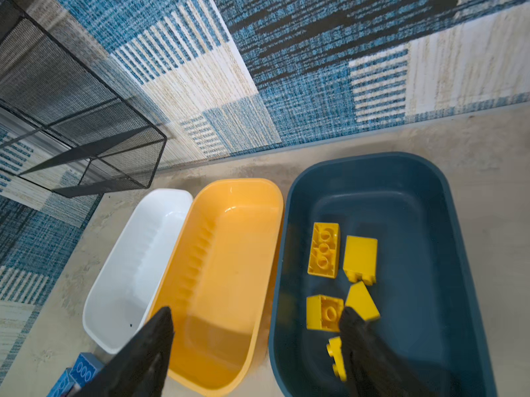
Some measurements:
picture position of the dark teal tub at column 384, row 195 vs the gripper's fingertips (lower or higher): higher
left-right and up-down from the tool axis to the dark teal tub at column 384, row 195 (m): 0.172 to the right, 0.044 down
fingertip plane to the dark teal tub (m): 0.200
